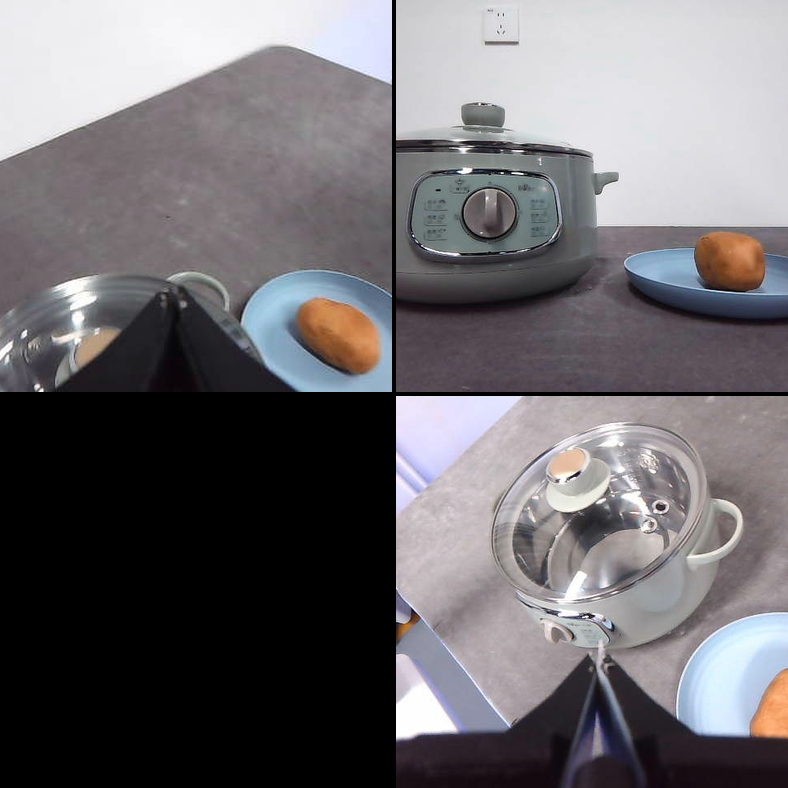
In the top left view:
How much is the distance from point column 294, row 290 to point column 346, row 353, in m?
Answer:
about 0.121 metres
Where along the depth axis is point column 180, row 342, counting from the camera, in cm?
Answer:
about 10.2 centimetres
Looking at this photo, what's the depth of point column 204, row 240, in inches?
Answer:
about 28.8 inches
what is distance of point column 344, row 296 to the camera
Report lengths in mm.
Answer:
about 647 millimetres
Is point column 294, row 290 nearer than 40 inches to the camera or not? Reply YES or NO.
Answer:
YES
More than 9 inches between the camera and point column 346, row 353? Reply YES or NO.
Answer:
YES
